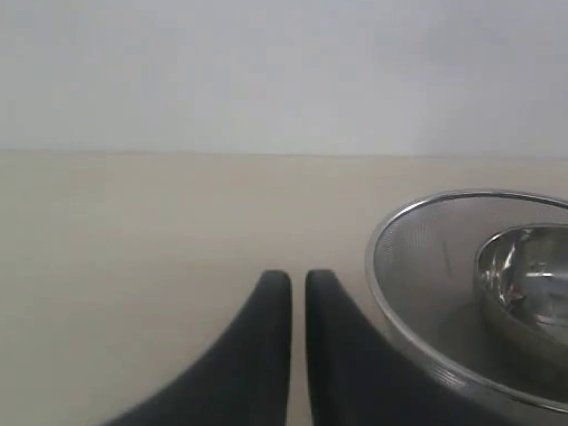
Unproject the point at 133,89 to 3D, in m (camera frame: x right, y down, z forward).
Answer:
(-0.165, -0.137, 0.608)

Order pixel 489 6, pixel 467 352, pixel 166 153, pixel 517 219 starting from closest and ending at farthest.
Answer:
pixel 467 352 → pixel 517 219 → pixel 489 6 → pixel 166 153

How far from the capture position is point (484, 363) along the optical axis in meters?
0.33

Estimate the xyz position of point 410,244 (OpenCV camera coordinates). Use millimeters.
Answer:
(91, 23, 394)

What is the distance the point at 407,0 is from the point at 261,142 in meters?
0.22

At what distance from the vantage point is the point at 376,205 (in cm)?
52.8

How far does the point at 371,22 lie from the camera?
22.27 inches

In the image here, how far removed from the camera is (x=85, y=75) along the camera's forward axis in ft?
1.98

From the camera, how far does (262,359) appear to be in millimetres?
79

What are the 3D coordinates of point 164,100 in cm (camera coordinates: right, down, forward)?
(-13.3, -12.6, 61.4)

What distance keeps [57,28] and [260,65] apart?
21.3 cm

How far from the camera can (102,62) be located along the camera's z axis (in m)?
0.59

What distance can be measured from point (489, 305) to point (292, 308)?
25.5 centimetres

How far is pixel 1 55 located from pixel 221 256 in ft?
1.15

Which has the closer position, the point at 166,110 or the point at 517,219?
the point at 517,219

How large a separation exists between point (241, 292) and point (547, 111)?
0.42m

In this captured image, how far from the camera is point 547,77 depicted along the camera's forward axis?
0.59 metres

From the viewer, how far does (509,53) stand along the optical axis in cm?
57.8

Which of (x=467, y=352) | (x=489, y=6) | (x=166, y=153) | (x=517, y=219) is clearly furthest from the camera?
(x=166, y=153)

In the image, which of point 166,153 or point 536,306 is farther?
point 166,153

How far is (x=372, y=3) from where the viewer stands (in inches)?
21.89

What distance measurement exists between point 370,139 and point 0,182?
397 mm
